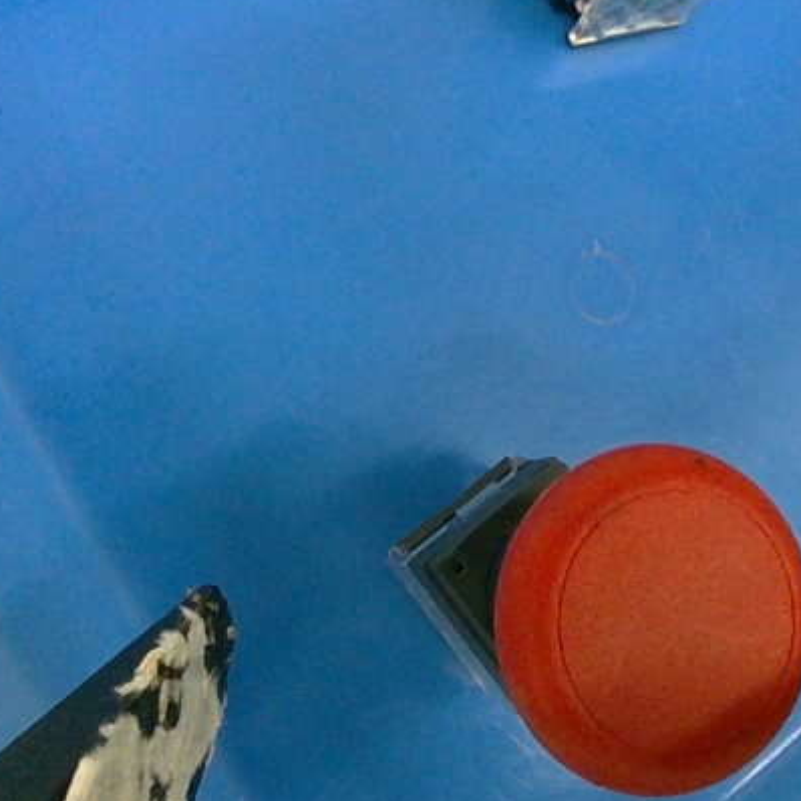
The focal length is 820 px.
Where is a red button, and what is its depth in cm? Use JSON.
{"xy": [657, 618], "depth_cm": 8.6}
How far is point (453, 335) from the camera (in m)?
0.16
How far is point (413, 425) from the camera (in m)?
0.16
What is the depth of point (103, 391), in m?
0.14
